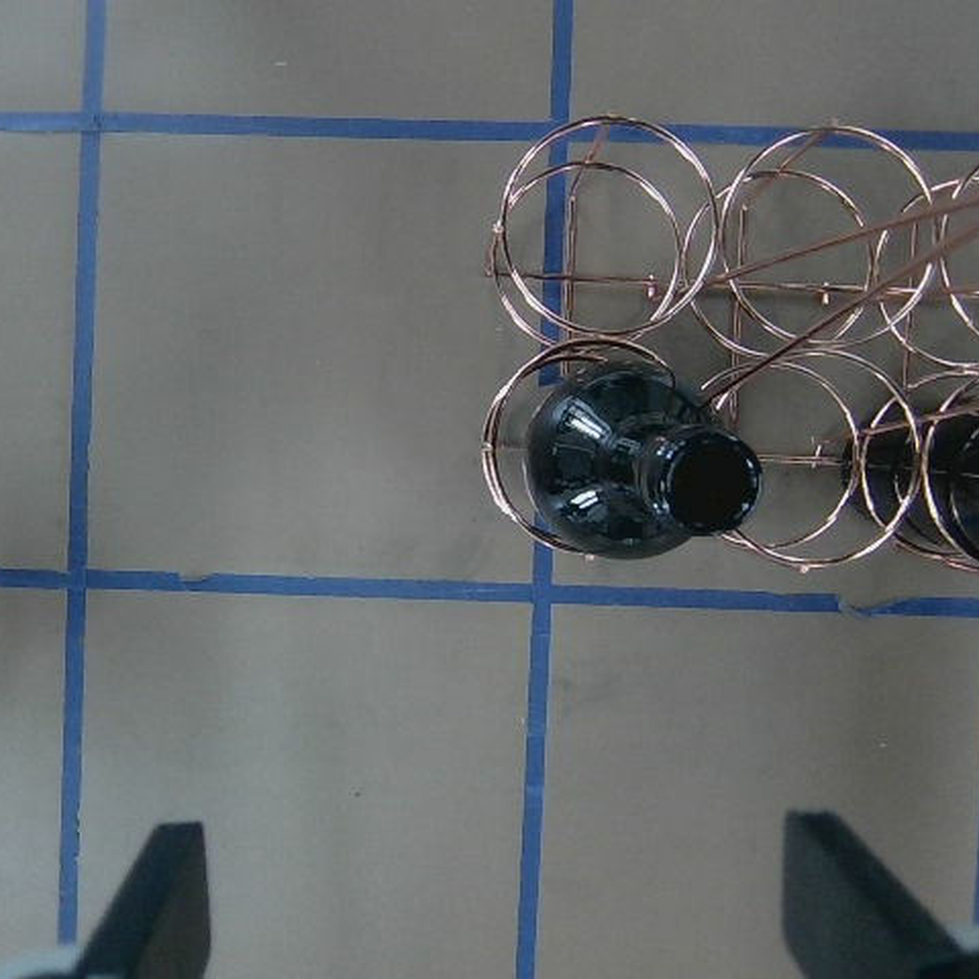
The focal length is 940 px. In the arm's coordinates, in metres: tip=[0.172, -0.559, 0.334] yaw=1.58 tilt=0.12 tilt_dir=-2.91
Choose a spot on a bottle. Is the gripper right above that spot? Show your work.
Bottle: pixel (639, 470)
Where the gripper would land: (462, 619)
Error right in the picture ≈ 0.046 m
Error up in the picture ≈ 0.066 m
Picture right, in the arm's axes = (cos(yaw), sin(yaw)) = (cos(1.58), sin(1.58)) = (-0.009, 1.000)
Picture up, in the arm's axes = (-sin(yaw), cos(yaw)) = (-1.000, -0.009)
Move = error right × picture right + error up × picture up = 0.046 × (-0.009, 1.000) + 0.066 × (-1.000, -0.009) = (-0.066, 0.045) m
Goal = tip + move = (0.172, -0.559) + (-0.066, 0.045) = (0.106, -0.514) m
Length of the move = √((-0.066)² + 0.045²) = 0.080 m
Lined up (within 0.02 m)? 0.080 ≥ 0.02, so no
